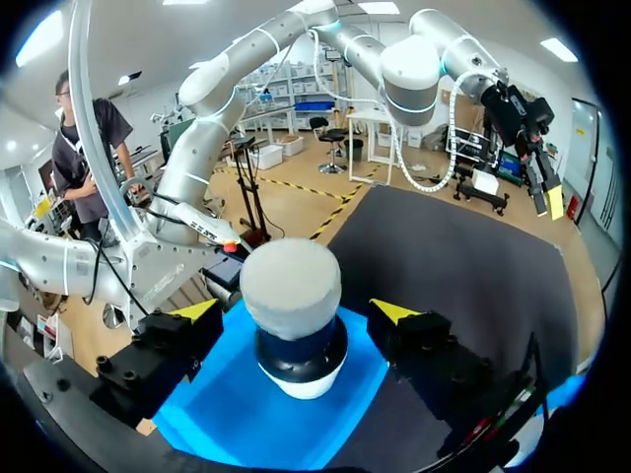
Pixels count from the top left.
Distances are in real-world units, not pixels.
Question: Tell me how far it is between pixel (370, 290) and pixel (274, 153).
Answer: 2.58 m or so.

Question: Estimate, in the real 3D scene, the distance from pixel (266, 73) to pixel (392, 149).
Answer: They're about 3.39 m apart.

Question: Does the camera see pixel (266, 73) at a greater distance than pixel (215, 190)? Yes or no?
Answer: yes

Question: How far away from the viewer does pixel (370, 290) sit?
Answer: 0.29 m from the camera.

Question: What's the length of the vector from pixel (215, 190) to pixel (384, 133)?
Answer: 2.56 m

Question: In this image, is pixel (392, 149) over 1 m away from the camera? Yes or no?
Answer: yes

